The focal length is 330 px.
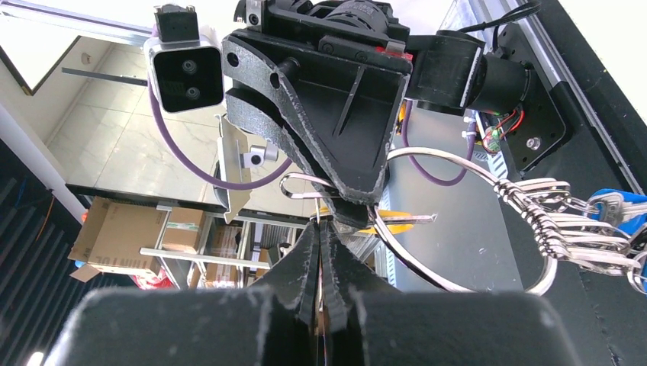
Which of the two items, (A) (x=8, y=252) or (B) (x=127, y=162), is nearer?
(A) (x=8, y=252)

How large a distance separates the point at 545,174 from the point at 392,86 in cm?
25.7

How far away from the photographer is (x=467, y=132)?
48.1cm

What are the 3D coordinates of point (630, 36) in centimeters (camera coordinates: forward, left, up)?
(26.8, -25.0, 12.2)

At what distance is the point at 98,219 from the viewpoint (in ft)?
7.853

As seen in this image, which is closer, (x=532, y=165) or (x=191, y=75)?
(x=191, y=75)

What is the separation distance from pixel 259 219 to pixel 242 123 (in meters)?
2.489

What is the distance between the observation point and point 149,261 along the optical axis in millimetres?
2332

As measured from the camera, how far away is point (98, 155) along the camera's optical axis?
2.572 meters

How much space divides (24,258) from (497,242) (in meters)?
2.921

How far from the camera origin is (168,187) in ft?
8.313

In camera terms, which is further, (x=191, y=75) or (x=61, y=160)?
(x=61, y=160)

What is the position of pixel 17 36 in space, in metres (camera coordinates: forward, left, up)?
(2.099, 1.963, 0.955)

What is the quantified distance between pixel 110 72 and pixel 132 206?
1387 millimetres

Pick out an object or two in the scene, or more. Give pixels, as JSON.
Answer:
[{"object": "blue tag", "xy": [632, 224]}, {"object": "keyring", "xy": [404, 257]}, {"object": "yellow-headed key", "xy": [400, 220]}]

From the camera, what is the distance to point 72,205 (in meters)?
2.552

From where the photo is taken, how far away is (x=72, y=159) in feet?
8.279

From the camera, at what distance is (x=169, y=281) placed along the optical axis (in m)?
2.721
